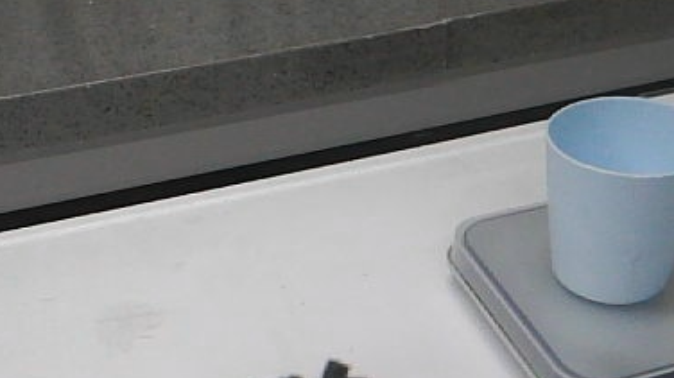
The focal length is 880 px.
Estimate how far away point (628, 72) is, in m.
0.69
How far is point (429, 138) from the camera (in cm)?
67.2
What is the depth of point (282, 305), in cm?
51.3
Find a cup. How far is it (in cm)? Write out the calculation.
Location: (630, 158)
Edge pixels: (631, 97), (631, 301)
Span in the image = 301 − 97 = 204 px
Actual span ≈ 10.1 cm
Depth = focal length × actual span / span in the image = 880 × 10.1 / 204 = 43.6 cm
